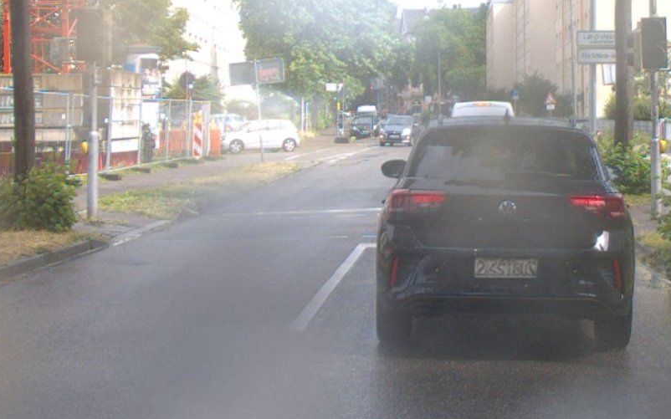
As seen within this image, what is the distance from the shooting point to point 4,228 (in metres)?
17.7

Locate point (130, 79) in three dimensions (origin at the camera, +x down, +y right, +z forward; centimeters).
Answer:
(-405, -665, 4508)

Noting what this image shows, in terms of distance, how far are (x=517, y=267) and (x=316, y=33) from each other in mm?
71601

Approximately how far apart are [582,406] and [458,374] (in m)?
0.80

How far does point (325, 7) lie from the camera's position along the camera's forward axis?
257ft

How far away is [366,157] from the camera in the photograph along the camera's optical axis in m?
8.70

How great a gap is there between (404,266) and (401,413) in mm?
882

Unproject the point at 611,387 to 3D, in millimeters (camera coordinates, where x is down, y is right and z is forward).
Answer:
(1078, 1743, 8498)

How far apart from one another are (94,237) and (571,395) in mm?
11022

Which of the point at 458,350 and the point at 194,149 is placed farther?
the point at 194,149

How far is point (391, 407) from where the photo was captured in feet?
28.3

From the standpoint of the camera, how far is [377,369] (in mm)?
8605

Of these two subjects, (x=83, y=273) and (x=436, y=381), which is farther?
(x=83, y=273)

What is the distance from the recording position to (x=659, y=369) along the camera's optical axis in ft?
27.7

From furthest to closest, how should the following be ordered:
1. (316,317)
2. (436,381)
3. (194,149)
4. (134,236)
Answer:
(194,149) > (134,236) > (316,317) > (436,381)

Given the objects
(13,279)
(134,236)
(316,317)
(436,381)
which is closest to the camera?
(436,381)

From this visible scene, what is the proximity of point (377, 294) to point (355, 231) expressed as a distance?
16.5 inches

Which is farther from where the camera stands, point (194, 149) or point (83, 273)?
point (194, 149)

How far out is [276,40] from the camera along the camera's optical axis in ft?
262

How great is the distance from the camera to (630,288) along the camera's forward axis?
28.2ft

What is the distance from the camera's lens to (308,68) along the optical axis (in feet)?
258

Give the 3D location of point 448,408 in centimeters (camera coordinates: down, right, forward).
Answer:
(119, 71, 854)

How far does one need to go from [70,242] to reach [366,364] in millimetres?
9169
